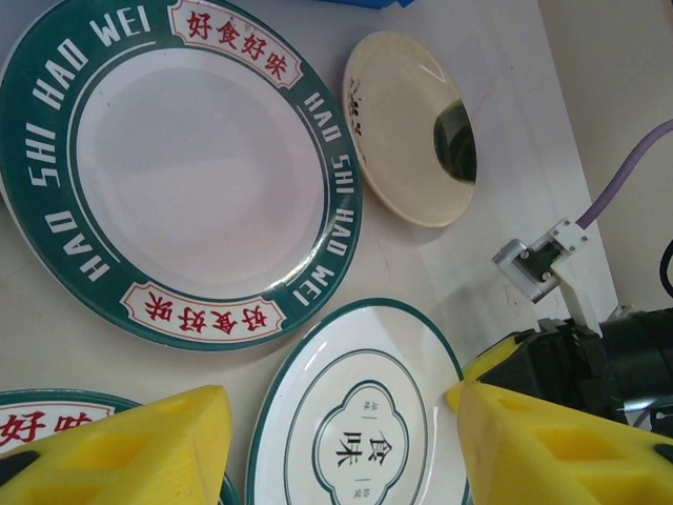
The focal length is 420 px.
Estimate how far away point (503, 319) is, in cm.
38.1
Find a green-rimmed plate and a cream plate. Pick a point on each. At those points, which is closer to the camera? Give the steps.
Green-rimmed plate: at (179, 160), depth ≈ 20.3 cm
Cream plate: at (403, 104), depth ≈ 32.8 cm
Comparison: 20.3 < 32.8
Answer: green-rimmed plate
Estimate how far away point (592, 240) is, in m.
0.562
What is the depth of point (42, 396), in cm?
14.7
